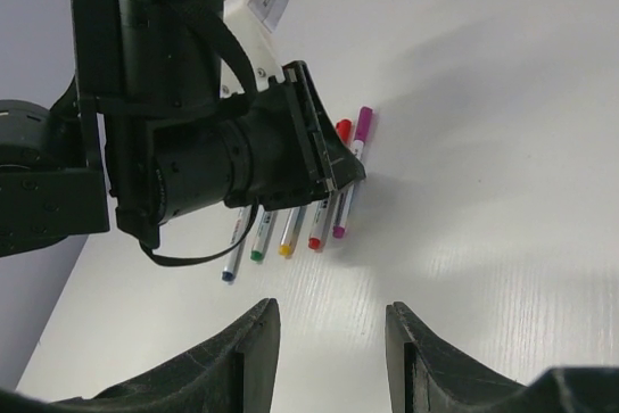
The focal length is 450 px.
Is the target, the blue-ended pen seen at [232, 264], left or right of where the fingers are?
Answer:
left
Along the approach direction, how far is the blue-ended pen seen at [232, 264] past the fingertips, in cm?
Answer:
approximately 20.2 centimeters
